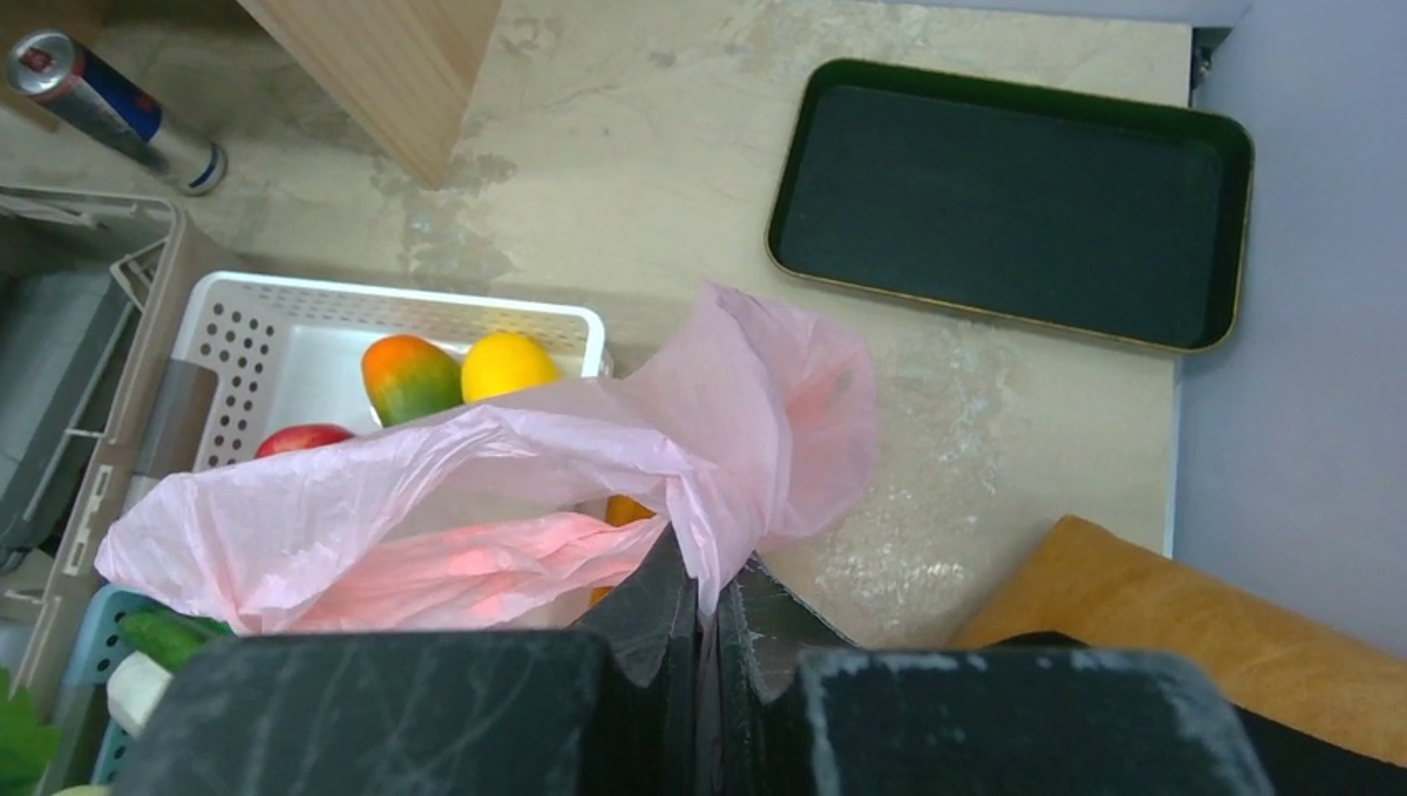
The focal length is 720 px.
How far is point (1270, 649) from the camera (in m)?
0.261
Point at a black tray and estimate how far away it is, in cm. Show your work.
Position in the image: (1014, 199)
Edge pixels: (788, 152), (1245, 243)
Size in pixels = sqrt((1245 - 788)^2 + (243 - 152)^2) = 466 px
Physical size: about 32.0 cm
Depth = focal length * physical size / size in pixels = 720 * 32.0 / 466 = 49.4 cm
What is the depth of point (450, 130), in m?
0.587
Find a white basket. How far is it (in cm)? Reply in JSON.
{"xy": [301, 305], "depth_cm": 52.5}
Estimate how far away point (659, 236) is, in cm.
55.1
